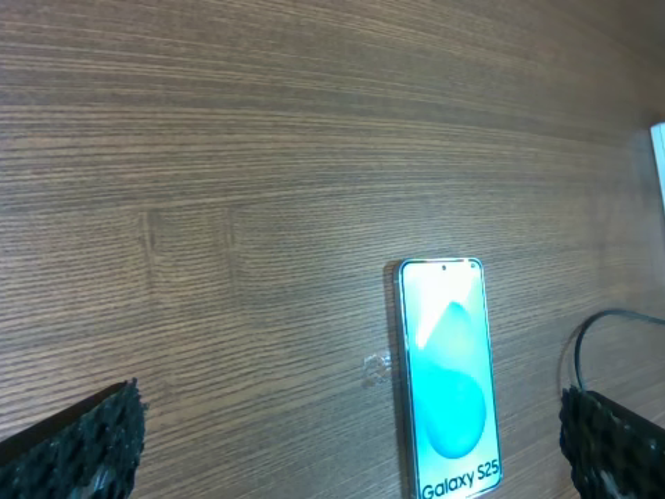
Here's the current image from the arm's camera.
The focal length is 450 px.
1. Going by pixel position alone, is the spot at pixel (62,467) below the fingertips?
yes
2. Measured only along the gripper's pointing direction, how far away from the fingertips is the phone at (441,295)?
16.5 cm
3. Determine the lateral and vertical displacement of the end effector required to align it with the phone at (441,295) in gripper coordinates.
right: 4.9 cm; down: 7.4 cm
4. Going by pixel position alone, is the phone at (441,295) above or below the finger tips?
above
